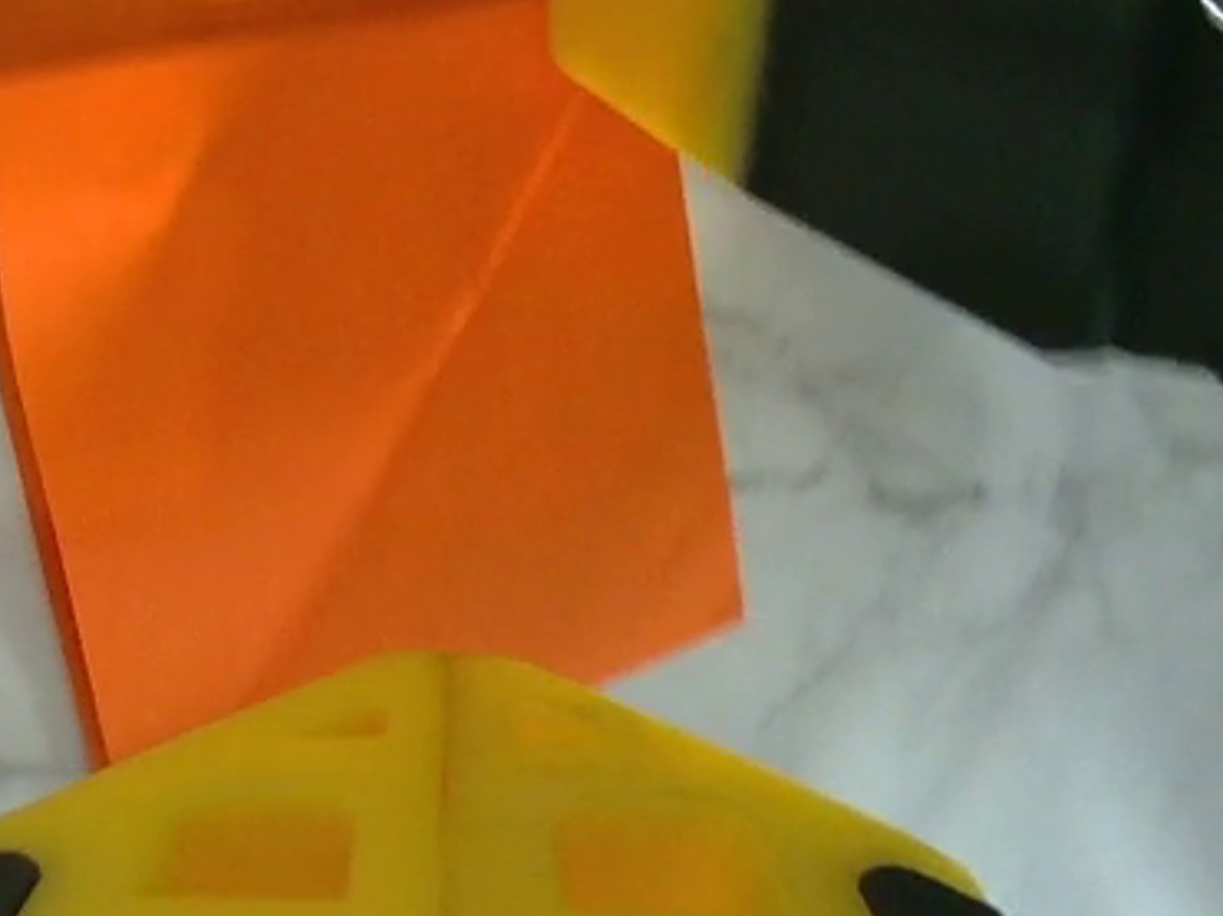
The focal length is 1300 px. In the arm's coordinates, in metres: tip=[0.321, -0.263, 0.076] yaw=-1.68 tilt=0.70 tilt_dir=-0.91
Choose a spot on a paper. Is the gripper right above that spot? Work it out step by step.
Paper: pixel (324, 235)
Where the gripper would land: (169, 559)
Error right in the image ≈ 0.019 m
Error up in the image ≈ 0.037 m
Image right, in the arm's axes = (cos(yaw), sin(yaw)) = (cos(-1.68), sin(-1.68)) = (-0.109, -0.994)
Image up, in the arm's axes = (-sin(yaw), cos(yaw)) = (0.994, -0.109)
Move = error right · image right + error up · image up = 0.019 · (-0.109, -0.994) + 0.037 · (0.994, -0.109) = (0.035, -0.023) m
Goal = tip + move = (0.321, -0.263) + (0.035, -0.023) = (0.356, -0.286) m
Length of the move = √(0.035² + (-0.023)²) = 0.042 m
Lined up (within 0.02 m)? 0.042 ≥ 0.02, so no
